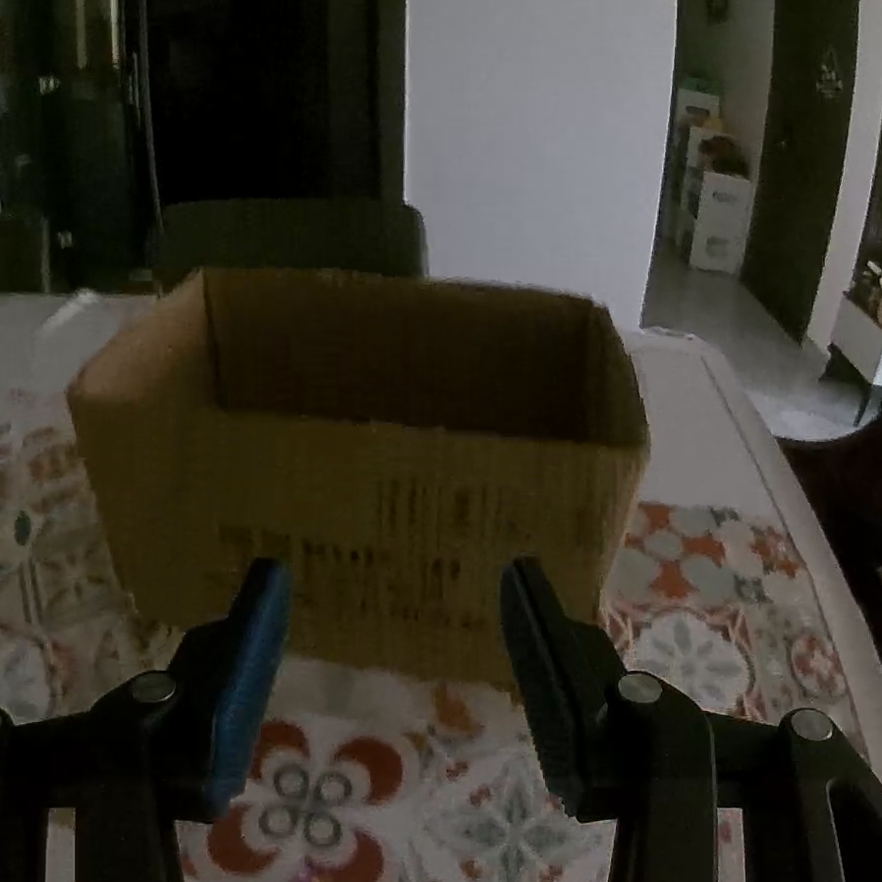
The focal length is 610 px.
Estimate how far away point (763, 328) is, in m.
2.512
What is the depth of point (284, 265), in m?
0.708
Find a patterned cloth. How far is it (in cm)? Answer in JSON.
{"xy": [394, 781], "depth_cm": 23.3}
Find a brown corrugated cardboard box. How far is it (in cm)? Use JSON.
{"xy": [383, 435], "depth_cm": 20.2}
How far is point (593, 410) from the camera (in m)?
0.295
